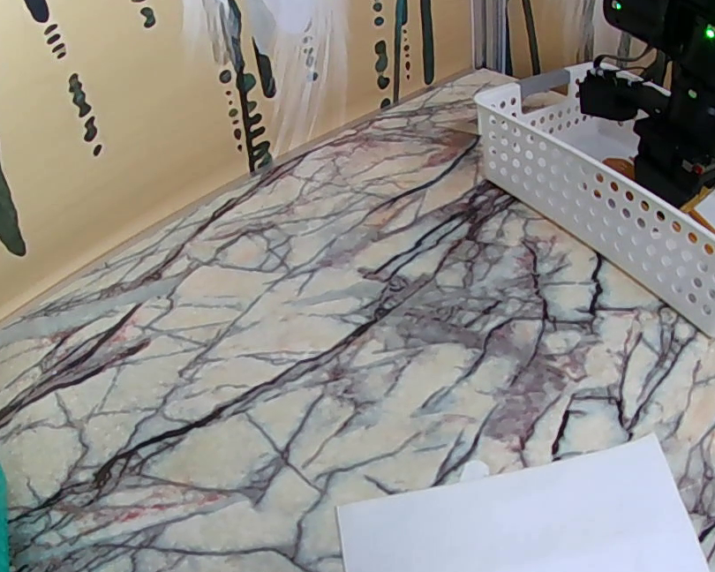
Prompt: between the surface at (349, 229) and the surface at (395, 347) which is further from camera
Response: surface at (349, 229)

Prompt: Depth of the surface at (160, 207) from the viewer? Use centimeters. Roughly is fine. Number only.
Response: 56

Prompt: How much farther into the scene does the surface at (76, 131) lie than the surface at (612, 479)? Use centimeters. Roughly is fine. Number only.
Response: 15

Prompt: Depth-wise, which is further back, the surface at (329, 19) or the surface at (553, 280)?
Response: surface at (329, 19)

